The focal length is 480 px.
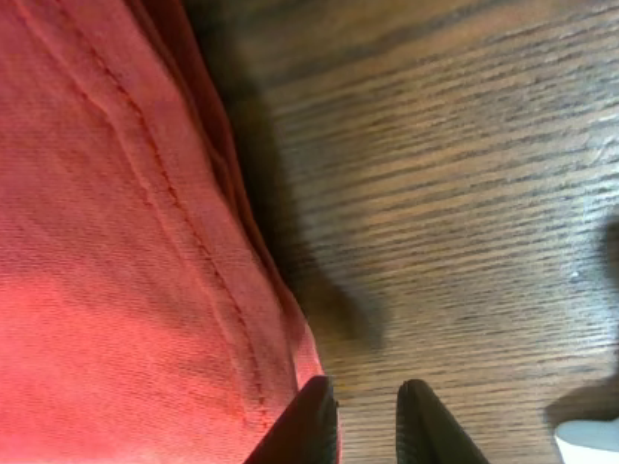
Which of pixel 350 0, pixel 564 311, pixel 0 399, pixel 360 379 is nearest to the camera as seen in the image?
pixel 350 0

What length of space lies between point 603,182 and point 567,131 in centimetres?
1.1

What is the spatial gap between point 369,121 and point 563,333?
5.9cm

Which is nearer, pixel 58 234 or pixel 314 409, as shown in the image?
pixel 314 409

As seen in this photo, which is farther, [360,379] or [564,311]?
[360,379]

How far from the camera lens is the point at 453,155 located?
0.080 meters

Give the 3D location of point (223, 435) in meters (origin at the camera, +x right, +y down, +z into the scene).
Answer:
(-0.021, 0.052, 0.127)

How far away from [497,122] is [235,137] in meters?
0.045

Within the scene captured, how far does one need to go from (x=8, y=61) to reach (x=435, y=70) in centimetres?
7.7

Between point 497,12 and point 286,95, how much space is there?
0.116 ft

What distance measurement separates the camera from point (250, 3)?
7.5cm

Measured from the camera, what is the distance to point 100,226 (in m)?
0.106

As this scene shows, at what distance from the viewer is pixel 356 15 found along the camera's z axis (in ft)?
0.236

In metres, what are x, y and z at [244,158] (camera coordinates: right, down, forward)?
(-0.011, -0.014, 0.090)

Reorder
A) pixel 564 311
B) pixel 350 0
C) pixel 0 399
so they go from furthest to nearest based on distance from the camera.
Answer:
pixel 0 399 → pixel 564 311 → pixel 350 0

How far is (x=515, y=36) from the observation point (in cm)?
6.8

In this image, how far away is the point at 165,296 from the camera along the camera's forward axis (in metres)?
0.112

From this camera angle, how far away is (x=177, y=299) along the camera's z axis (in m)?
0.111

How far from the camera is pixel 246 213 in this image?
3.76 inches

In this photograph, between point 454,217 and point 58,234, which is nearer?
point 454,217

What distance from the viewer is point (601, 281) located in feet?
0.281

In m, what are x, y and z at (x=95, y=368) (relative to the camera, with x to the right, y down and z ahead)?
(-0.053, 0.034, 0.129)

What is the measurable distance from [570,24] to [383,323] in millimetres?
66
